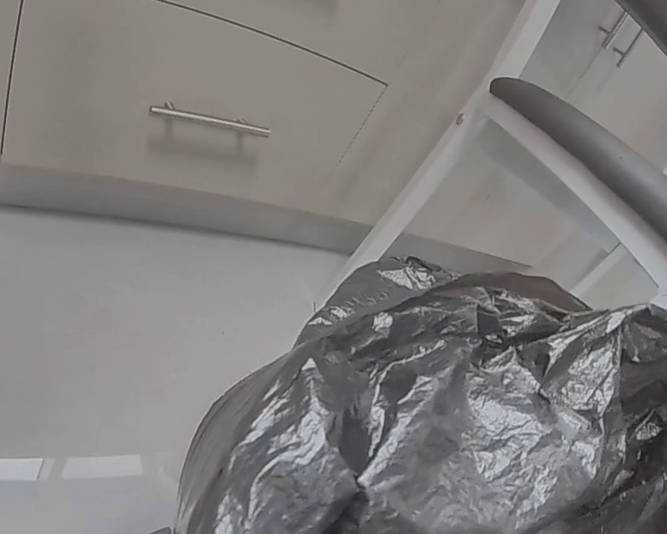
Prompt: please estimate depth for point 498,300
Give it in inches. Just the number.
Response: 3.8

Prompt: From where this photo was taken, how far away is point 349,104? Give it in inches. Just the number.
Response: 23.6

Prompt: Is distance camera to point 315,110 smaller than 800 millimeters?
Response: yes

